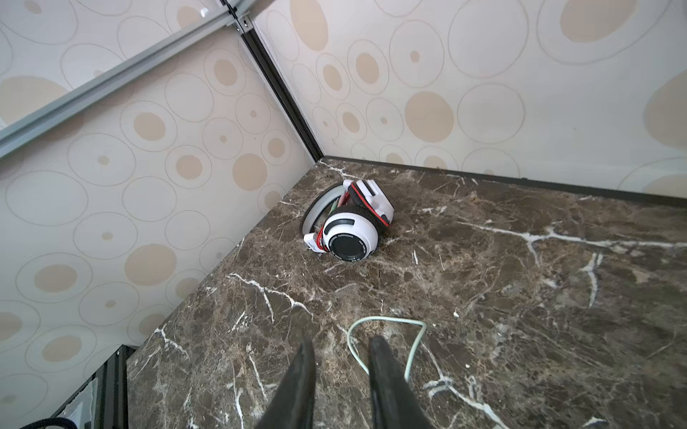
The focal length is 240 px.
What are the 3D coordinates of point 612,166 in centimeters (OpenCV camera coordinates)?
(38.0, -6.0, 33.9)

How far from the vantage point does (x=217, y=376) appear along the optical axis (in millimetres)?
419

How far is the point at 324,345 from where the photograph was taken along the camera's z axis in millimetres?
369

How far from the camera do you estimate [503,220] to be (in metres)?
0.37

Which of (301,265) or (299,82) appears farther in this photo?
(299,82)

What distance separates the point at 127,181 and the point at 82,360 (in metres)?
0.41

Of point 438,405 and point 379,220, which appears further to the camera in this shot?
point 379,220

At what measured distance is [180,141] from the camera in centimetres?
59.8

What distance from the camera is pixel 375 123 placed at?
58.7 cm

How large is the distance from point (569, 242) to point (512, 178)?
15.6 centimetres

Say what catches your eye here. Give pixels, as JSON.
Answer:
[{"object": "cable", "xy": [387, 319]}]

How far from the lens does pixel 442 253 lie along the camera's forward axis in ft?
1.25

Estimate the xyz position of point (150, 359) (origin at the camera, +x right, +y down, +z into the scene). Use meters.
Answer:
(-0.422, 0.303, 0.525)

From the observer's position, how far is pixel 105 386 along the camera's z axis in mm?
527

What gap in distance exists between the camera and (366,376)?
0.32 meters

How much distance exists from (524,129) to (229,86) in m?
0.68

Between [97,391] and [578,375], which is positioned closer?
[578,375]

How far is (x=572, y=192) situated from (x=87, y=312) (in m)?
0.98
